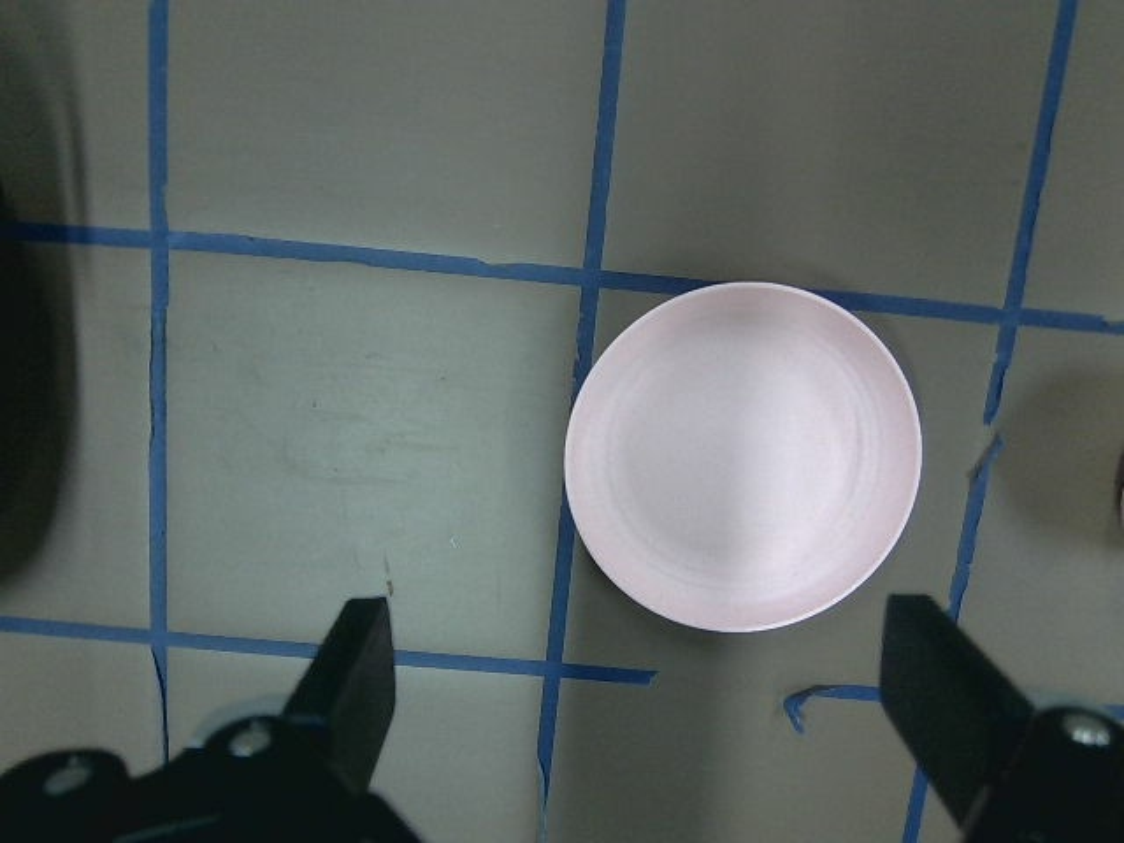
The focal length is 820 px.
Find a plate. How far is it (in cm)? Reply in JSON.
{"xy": [743, 434], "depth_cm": 47.2}
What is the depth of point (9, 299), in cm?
45.4
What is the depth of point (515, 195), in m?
0.45
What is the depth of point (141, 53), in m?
0.43
